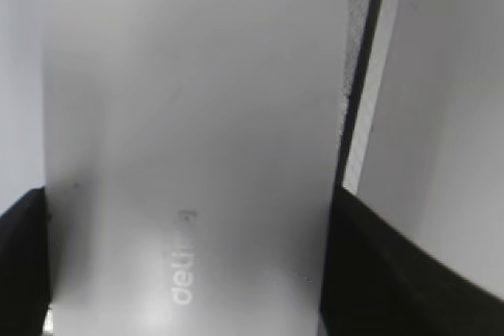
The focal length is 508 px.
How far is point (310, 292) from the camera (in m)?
0.113
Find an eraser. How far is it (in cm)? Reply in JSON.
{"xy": [191, 90], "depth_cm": 10.5}
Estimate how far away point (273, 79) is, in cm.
10.4
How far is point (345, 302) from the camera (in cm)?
9.9
